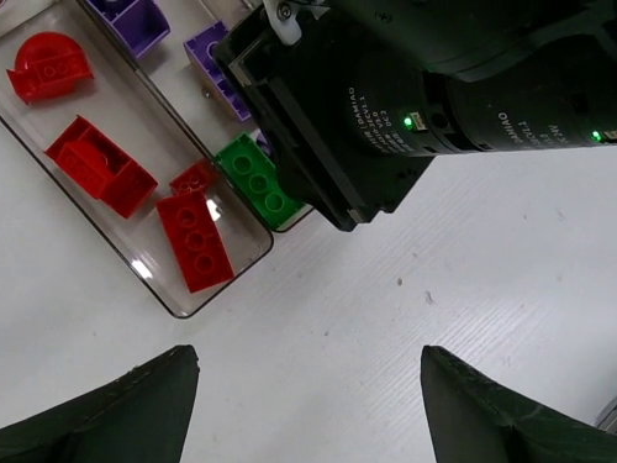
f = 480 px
Query: Which side of the glossy studded red brick @ (195, 241) do I nudge, left or right, so it ends up farther from the middle of the image?
Result: right
Query: With respect to the glossy studded red brick @ (195, 241), does a leftward slide of the gripper in the camera image move it away from it or toward it?
Result: toward it
